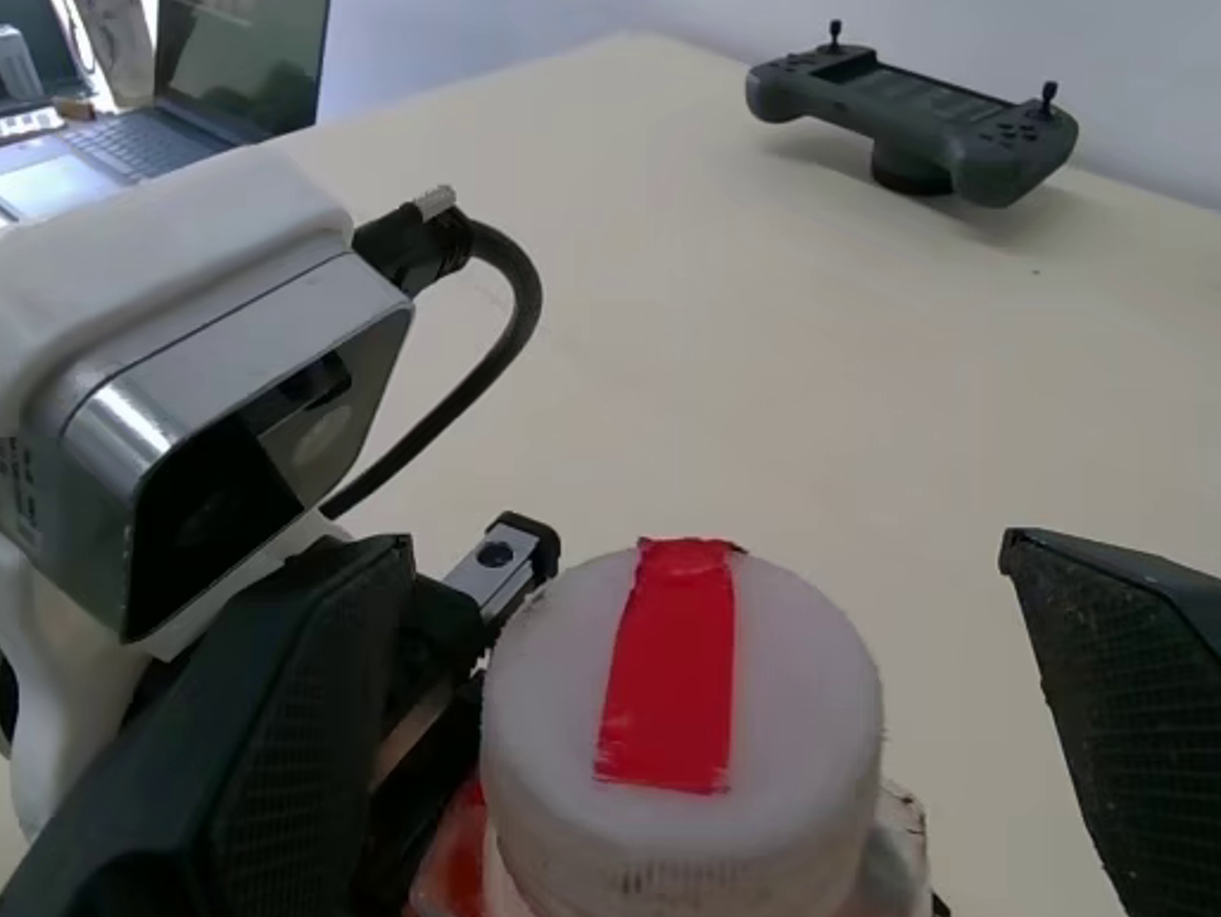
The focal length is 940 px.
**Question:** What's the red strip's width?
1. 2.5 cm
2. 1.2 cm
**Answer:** 2

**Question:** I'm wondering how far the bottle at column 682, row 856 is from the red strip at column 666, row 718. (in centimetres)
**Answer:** 1.3 cm

